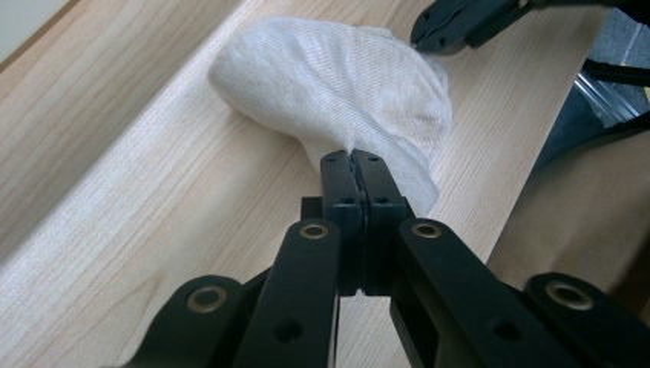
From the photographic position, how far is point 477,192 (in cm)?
17.1

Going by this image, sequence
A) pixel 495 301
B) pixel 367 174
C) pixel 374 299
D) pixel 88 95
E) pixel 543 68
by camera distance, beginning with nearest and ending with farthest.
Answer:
1. pixel 495 301
2. pixel 367 174
3. pixel 88 95
4. pixel 374 299
5. pixel 543 68

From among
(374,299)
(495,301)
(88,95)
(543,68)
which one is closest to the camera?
(495,301)

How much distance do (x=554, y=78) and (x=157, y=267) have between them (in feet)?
0.76

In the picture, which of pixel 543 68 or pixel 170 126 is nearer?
pixel 170 126

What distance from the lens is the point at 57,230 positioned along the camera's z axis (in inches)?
4.70

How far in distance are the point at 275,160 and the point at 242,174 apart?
1.5cm

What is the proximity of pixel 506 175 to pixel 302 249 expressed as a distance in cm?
15.2

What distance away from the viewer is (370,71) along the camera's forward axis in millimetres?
124

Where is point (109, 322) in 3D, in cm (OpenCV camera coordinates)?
(-7.9, 5.1, 12.1)

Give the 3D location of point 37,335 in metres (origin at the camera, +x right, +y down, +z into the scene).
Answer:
(-0.100, 0.052, 0.115)

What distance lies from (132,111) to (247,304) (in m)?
0.11

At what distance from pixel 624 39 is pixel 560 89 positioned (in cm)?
134.3

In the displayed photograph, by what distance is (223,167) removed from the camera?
0.14 meters

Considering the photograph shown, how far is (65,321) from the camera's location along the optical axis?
0.384 ft

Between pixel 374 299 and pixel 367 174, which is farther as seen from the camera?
pixel 374 299

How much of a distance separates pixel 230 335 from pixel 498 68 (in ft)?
0.63

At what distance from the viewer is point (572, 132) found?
260 mm

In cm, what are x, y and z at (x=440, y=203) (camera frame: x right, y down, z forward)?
(5.7, 0.9, 16.4)

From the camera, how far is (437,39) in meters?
0.14

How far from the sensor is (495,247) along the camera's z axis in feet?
0.67

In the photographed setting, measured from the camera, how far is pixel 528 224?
201 millimetres
